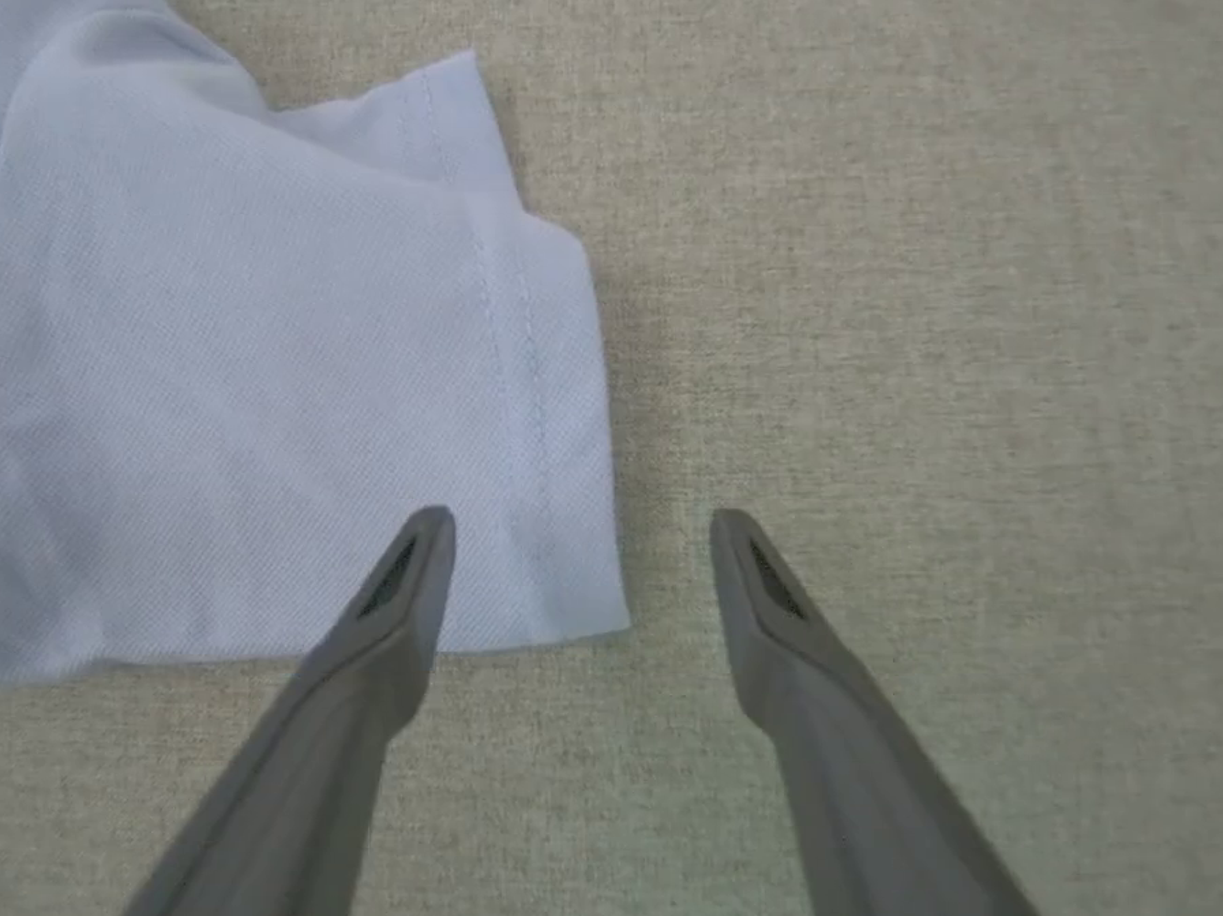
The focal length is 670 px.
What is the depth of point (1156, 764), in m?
0.116
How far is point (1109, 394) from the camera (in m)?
0.131
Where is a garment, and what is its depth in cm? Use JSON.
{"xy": [147, 326], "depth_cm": 12.5}
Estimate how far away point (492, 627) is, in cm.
12.3
